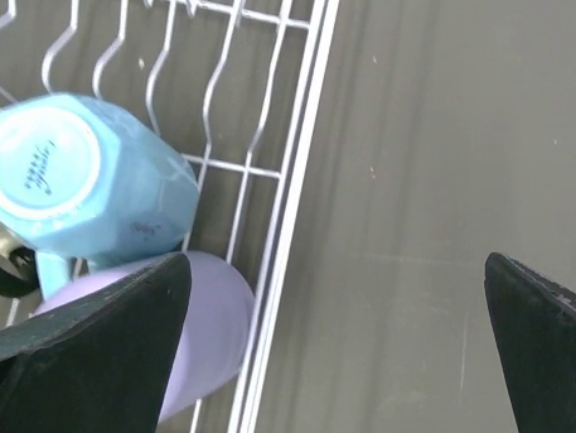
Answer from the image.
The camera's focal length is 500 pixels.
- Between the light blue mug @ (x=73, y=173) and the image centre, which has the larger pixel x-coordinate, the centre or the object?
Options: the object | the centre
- the centre
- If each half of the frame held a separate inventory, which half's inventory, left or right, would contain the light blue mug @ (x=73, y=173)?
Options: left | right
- left
